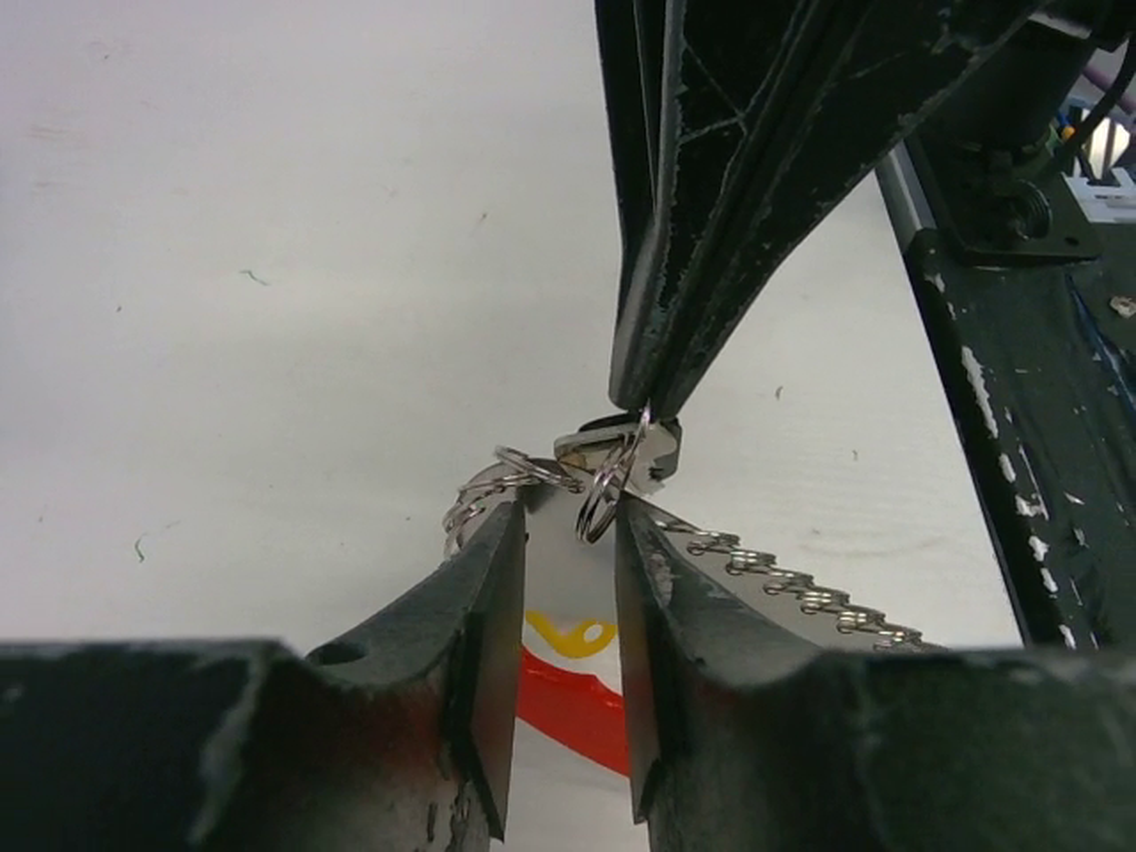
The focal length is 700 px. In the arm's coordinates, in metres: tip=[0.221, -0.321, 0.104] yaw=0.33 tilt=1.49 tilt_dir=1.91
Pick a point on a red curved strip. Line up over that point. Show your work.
Red curved strip: pixel (593, 728)
Spot straight below the gripper: (567, 514)
Offset right in the picture ≈ 0.005 m
Offset up in the picture ≈ -0.026 m
Picture right, in the arm's axes = (cos(yaw), sin(yaw)) = (cos(0.33), sin(0.33)) = (0.946, 0.324)
Picture up, in the arm's axes = (-sin(yaw), cos(yaw)) = (-0.324, 0.946)
Move = offset right * picture right + offset up * picture up = 0.005 * (0.946, 0.324) + (-0.026) * (-0.324, 0.946) = (0.013, -0.023) m
New position = tip + move = (0.221, -0.321) + (0.013, -0.023) = (0.234, -0.344) m
Length of the move = sqrt(0.013^2 + (-0.023)^2) = 0.026 m
Lined up to begin with (within 0.02 m)? 0.026 >= 0.02, so no
